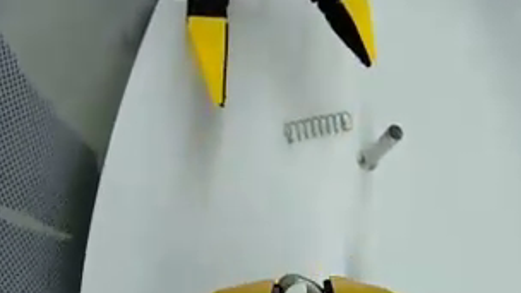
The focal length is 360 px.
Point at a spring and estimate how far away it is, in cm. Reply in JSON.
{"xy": [317, 125], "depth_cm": 29.0}
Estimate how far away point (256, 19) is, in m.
0.33
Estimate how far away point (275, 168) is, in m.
0.27
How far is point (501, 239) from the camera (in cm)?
26.8
